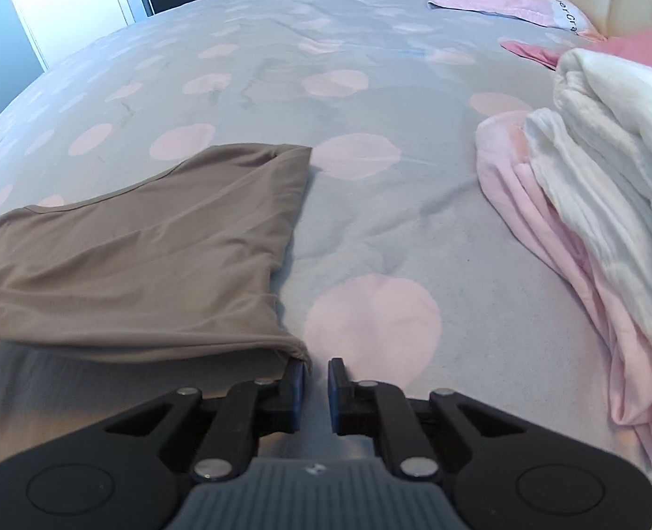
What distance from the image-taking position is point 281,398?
9.3cm

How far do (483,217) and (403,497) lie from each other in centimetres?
19.9

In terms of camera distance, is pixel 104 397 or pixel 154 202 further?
pixel 154 202

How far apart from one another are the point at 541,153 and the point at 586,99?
5.3 cm

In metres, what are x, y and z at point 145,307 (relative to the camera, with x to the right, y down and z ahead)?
(-0.094, 0.021, 0.166)

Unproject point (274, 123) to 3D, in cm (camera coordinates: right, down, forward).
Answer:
(-4.7, -13.0, 30.5)

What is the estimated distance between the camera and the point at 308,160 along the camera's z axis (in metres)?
0.233

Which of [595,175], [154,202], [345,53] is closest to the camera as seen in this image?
[595,175]

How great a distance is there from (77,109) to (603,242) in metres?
0.706

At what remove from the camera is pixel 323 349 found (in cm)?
17.2

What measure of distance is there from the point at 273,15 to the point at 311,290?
692mm

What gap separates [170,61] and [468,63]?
19.03 inches

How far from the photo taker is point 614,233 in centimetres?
13.2

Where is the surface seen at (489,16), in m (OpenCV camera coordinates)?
(0.343, -0.526, 0.541)

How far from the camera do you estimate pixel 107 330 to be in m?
0.139

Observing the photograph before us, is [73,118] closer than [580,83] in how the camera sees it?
No

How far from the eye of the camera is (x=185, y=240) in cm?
19.6

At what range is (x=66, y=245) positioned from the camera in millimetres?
241

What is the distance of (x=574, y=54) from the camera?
0.143 m

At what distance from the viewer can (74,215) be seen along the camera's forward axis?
26.5 centimetres

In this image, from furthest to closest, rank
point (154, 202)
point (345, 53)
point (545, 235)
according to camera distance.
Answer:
point (345, 53), point (154, 202), point (545, 235)

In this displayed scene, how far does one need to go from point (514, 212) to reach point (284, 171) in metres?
0.148

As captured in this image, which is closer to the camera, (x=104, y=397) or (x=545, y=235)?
(x=104, y=397)
